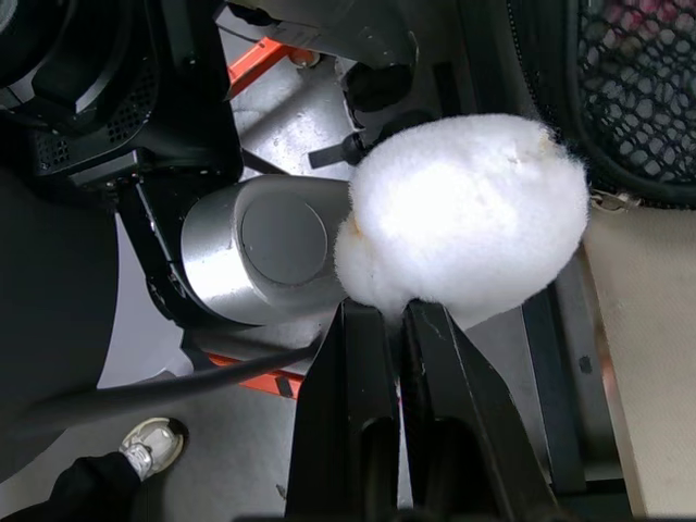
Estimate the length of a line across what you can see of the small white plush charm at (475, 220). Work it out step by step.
True span ≈ 4.8 cm
Edges: (353, 206), (582, 233)
Span in pixels = sqrt((582 - 353)^2 + (233 - 206)^2) = 231 px
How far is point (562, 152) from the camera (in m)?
0.085
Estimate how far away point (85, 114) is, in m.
0.191
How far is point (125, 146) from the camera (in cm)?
20.1
